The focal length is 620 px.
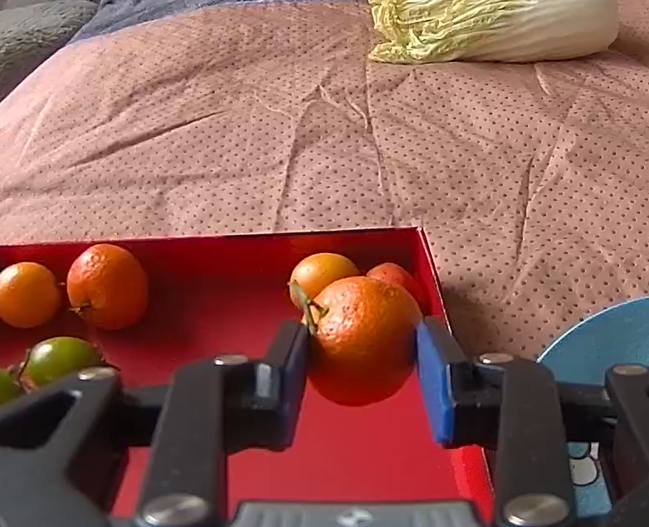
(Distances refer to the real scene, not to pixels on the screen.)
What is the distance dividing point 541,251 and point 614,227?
5.1 cm

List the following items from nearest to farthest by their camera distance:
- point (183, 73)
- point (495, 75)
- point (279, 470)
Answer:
point (279, 470)
point (495, 75)
point (183, 73)

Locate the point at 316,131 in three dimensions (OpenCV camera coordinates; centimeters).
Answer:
(-0.6, -8.8, 40.5)

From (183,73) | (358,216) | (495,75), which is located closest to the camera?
(358,216)

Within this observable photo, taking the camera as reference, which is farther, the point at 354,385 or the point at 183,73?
the point at 183,73

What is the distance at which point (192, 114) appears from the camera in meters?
0.426

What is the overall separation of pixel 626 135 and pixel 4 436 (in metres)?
0.394

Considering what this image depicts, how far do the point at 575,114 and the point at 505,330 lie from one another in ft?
0.629

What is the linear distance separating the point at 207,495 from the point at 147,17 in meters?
0.618

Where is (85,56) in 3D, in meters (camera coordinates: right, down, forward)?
(-0.226, -0.187, 0.523)

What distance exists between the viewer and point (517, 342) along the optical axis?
272 millimetres

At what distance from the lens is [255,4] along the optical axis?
561mm

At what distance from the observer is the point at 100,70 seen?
0.481m

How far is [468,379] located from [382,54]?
0.404 metres

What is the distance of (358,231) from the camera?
0.964 ft

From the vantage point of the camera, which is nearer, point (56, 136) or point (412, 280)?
point (412, 280)

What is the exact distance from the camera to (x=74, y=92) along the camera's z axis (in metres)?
0.454

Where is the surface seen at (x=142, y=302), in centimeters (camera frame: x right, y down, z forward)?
(-8.6, 2.0, 28.3)

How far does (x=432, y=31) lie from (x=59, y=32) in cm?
63.7

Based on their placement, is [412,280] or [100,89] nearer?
[412,280]

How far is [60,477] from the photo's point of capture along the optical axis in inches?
2.64

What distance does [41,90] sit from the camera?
492mm

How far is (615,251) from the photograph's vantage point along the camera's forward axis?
308 mm
